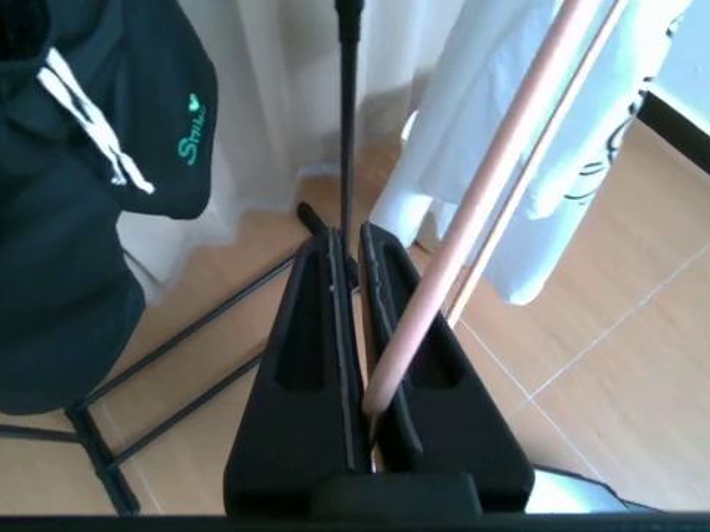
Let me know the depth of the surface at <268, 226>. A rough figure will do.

1.4 meters

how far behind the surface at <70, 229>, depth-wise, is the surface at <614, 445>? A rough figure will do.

0.7 meters

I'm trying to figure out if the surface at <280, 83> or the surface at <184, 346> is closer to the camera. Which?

the surface at <280, 83>

